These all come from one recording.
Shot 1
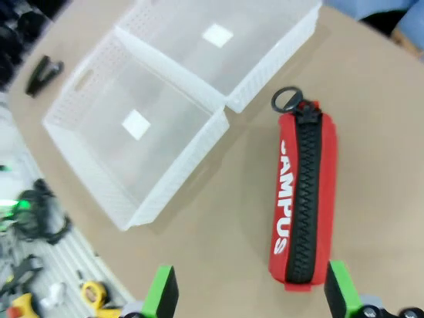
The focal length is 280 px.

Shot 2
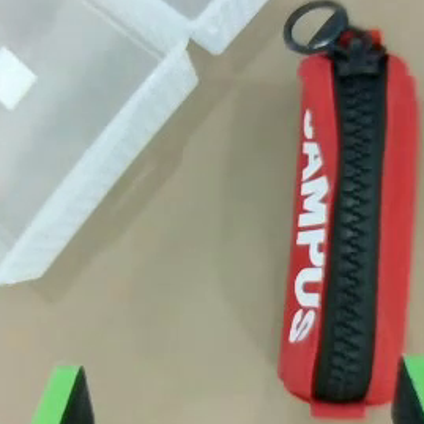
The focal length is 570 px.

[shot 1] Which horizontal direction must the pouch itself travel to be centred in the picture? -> left
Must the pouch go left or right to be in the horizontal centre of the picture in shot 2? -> left
